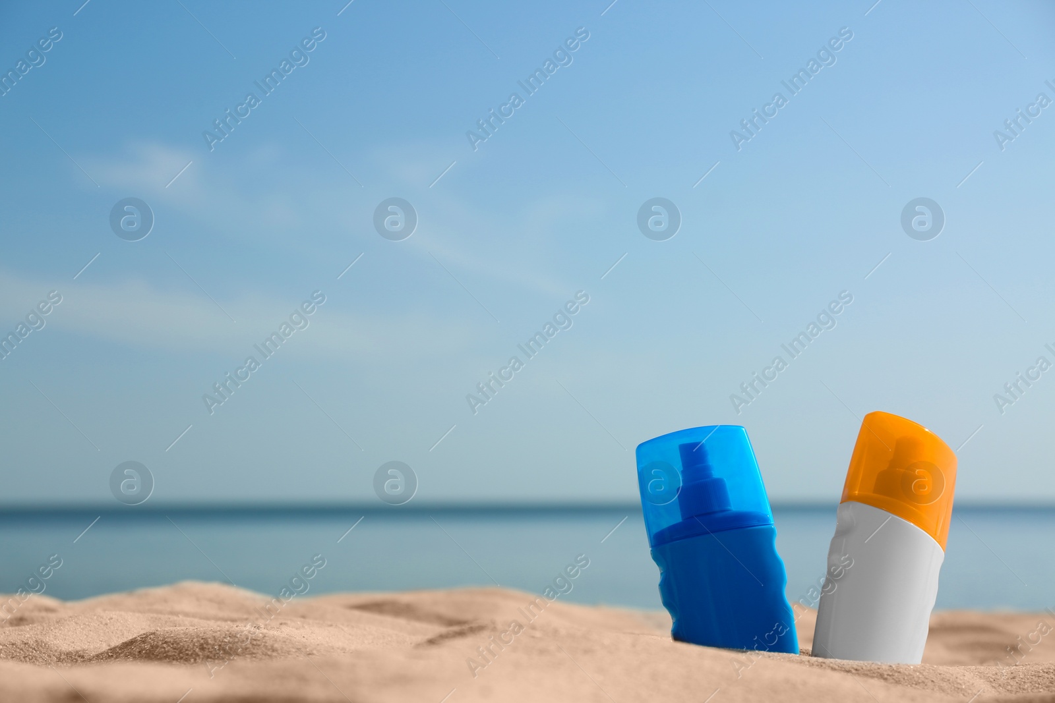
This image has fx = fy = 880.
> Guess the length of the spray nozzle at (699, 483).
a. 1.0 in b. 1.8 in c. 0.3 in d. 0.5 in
b
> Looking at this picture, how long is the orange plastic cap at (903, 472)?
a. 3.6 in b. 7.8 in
a
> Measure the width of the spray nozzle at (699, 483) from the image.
1.1 in.
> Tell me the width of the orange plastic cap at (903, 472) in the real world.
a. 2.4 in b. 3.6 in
a
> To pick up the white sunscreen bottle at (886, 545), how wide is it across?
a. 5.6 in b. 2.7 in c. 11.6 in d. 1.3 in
b
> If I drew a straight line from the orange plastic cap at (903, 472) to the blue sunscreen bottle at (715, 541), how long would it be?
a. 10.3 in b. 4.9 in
b
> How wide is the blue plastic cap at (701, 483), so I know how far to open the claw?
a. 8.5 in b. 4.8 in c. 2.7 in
c
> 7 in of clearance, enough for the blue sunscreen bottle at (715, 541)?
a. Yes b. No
a
